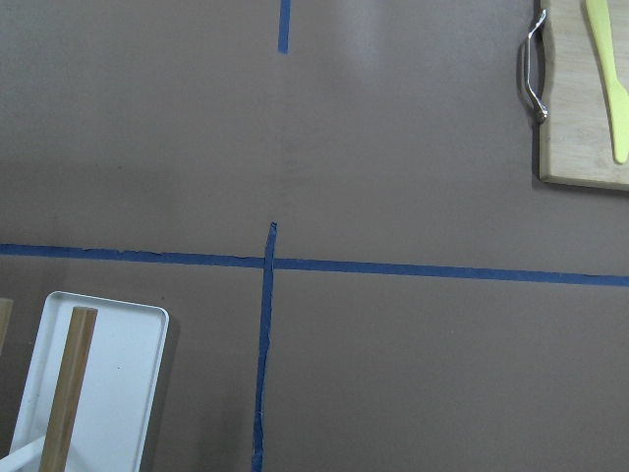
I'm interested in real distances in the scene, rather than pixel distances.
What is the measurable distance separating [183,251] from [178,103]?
0.141 meters

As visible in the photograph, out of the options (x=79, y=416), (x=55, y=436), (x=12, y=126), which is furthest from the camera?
(x=12, y=126)

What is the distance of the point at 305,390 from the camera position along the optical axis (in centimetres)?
40.4

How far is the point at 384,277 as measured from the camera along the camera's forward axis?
1.384 ft

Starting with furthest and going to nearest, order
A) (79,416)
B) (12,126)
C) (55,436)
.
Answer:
(12,126) → (79,416) → (55,436)

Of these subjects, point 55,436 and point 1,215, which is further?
point 1,215

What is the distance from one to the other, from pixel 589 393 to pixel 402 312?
18.6cm

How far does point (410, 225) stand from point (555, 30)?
24.3 centimetres

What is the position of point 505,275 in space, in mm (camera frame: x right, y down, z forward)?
(178, 35, 428)

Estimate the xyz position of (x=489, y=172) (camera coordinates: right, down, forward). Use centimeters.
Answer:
(16.9, -6.4, 44.1)

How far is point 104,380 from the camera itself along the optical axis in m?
0.395

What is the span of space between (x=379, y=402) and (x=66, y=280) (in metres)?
0.299

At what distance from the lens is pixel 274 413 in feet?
1.312

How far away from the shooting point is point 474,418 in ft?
1.338

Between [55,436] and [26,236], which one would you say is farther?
[26,236]

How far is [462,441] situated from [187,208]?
323 mm

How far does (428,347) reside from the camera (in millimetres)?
415

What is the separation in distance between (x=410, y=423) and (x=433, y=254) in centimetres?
15.3

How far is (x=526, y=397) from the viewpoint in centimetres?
41.2

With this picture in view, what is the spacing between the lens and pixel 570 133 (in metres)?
0.434

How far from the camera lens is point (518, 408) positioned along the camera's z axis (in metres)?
0.411

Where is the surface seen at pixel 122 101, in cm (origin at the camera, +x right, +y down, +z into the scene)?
(-18.2, -13.0, 43.3)
